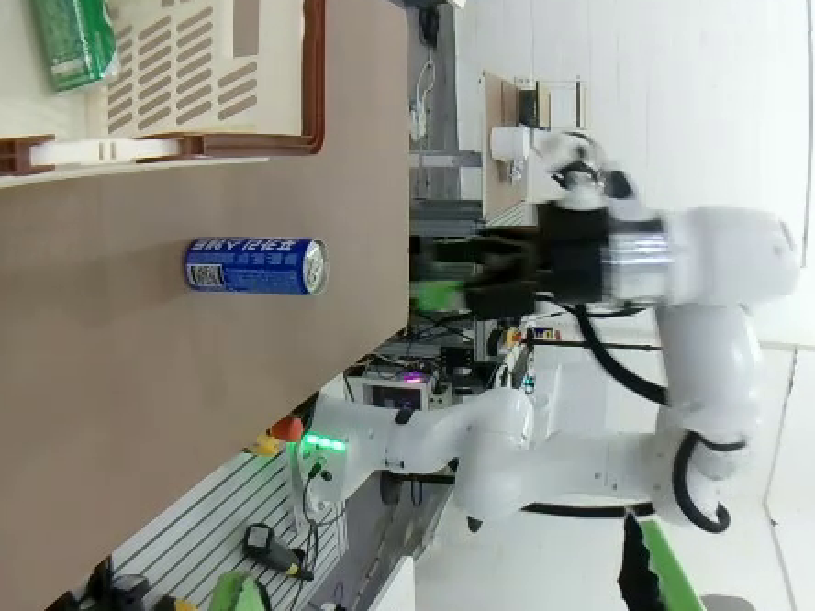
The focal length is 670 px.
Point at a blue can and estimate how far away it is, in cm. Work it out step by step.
Pixel: (254, 268)
Endpoints: (255, 239), (255, 294)
Size in the image = 294 - 239 = 55 px
Actual size ≈ 5.1 cm
Depth = focal length * actual size / size in the image = 670 * 5.1 / 55 = 62.1 cm
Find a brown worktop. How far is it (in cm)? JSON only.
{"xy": [39, 421], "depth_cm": 44.7}
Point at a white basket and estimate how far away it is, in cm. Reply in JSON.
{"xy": [186, 144], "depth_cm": 27.2}
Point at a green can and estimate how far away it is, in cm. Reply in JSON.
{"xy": [65, 6], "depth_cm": 35.2}
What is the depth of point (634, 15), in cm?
364.5
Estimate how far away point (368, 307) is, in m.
1.06
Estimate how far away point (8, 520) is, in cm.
42.3
